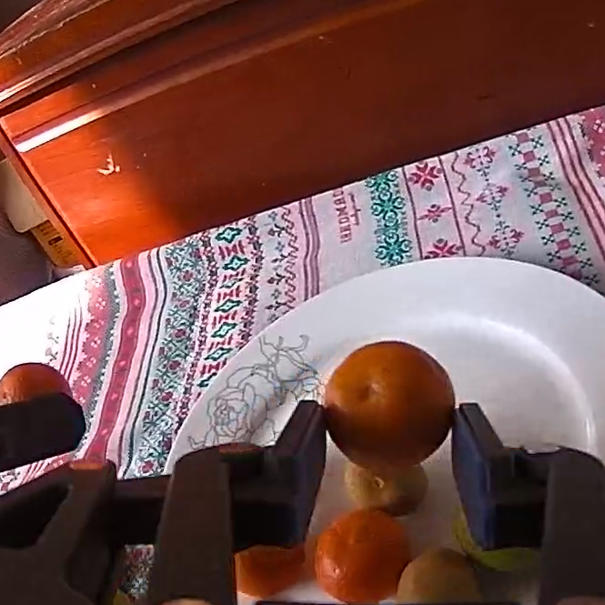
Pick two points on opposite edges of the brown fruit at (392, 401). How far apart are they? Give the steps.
Real span ≈ 2.8 cm
Edges: (343, 451), (435, 359)
Span in the image = √((435 − 343)² + (451 − 359)²) = 130 px
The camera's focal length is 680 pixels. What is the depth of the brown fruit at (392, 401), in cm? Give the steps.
Depth = focal length × real span ÷ span in the image = 680 × 2.8 ÷ 130 = 14.6 cm
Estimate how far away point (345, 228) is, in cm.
37.3
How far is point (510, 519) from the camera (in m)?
0.093
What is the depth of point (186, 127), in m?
0.374
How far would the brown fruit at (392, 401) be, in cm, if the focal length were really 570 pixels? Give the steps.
Depth = focal length × real span ÷ span in the image = 570 × 2.8 ÷ 130 = 12.3 cm
